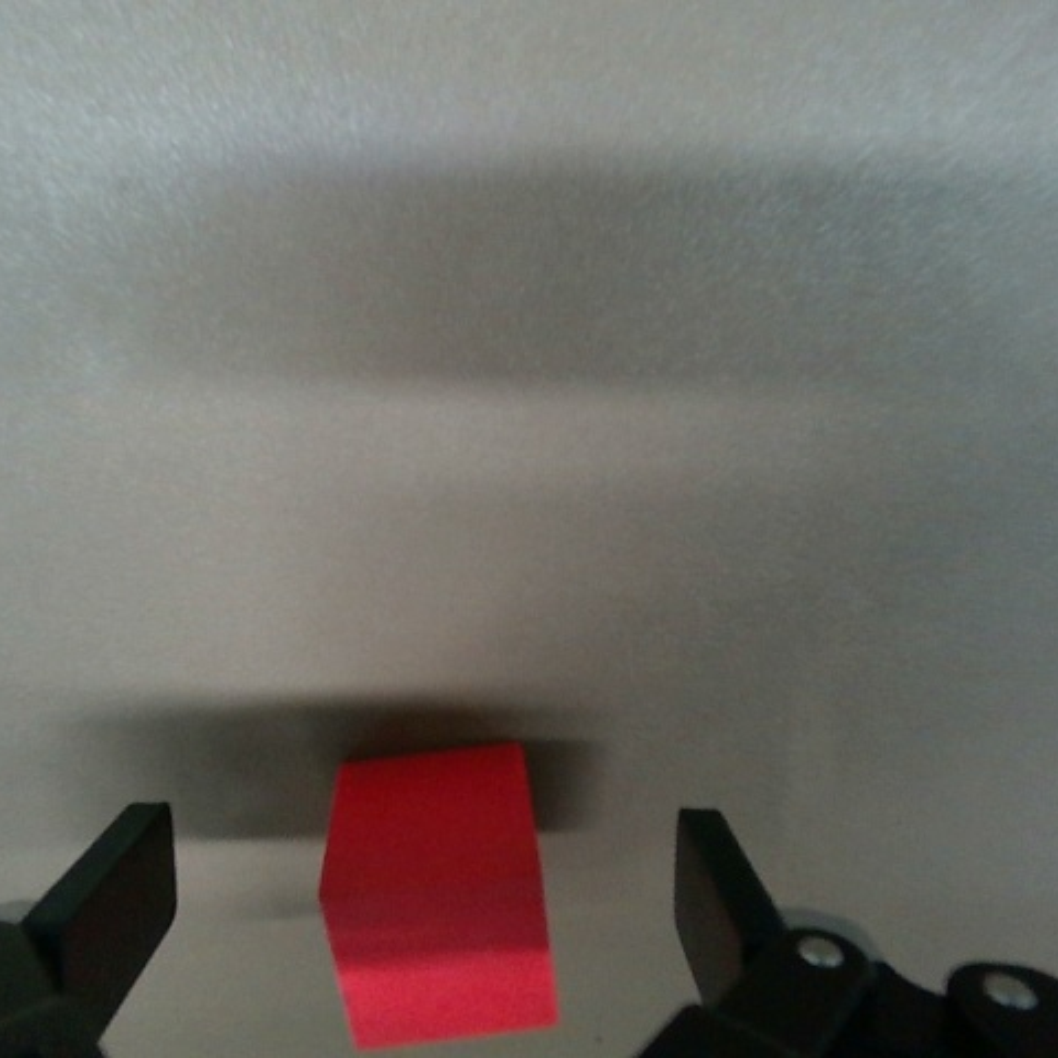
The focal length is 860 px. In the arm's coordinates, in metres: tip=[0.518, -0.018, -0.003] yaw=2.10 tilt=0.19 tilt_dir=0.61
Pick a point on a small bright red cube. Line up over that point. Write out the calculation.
Small bright red cube: pixel (435, 918)
Spot straight below the gripper: (424, 861)
Gap right in the picture ≈ 0.004 m
Gap up in the picture ≈ 0.008 m, after correcting for the viewing angle (in raw pixels, the point is below the landing spot)
Picture right, in the arm's axes = (cos(yaw), sin(yaw)) = (cos(2.10), sin(2.10)) = (-0.505, 0.863)
Picture up, in the arm's axes = (-sin(yaw), cos(yaw)) = (-0.863, -0.505)
Move = gap right × picture right + gap up × picture up = 0.004 × (-0.505, 0.863) + 0.008 × (-0.863, -0.505) = (-0.009, -0.001) m
Goal = tip + move = (0.518, -0.018) + (-0.009, -0.001) = (0.509, -0.019) m
Distance to move = √((-0.009)² + (-0.001)²) = 0.009 m
Lined up before the move (within 0.02 m)? 0.009 < 0.02, so yes
